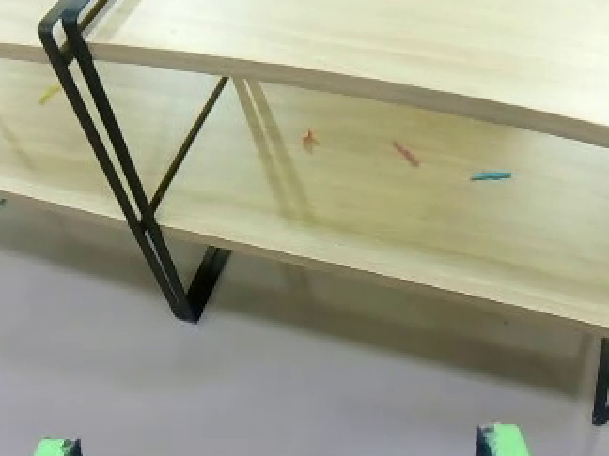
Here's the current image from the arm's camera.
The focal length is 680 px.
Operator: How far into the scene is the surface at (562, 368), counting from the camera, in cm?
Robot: 58.7cm
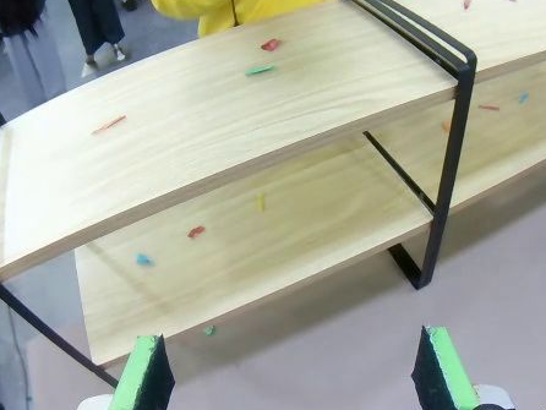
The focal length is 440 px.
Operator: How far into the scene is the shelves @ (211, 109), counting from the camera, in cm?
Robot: 34.9cm
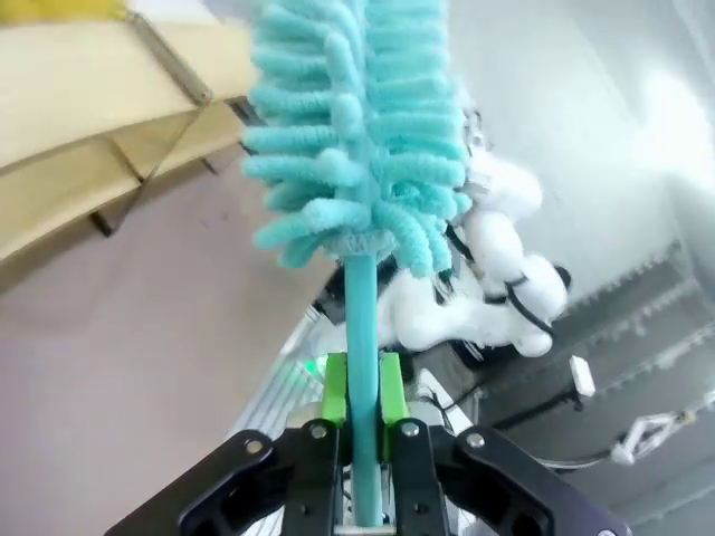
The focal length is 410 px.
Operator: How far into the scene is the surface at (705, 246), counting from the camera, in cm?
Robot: 251.7cm
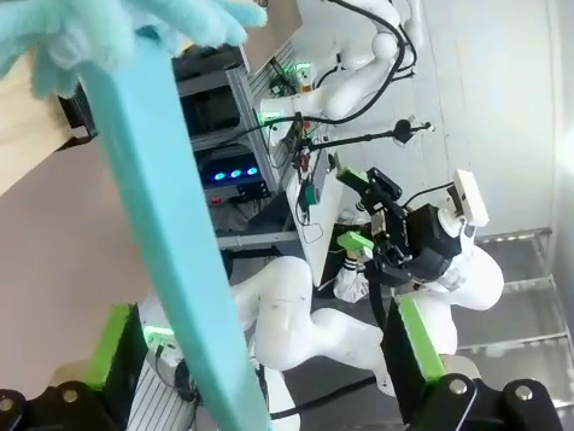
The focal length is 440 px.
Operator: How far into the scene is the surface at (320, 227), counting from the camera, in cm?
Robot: 225.1cm
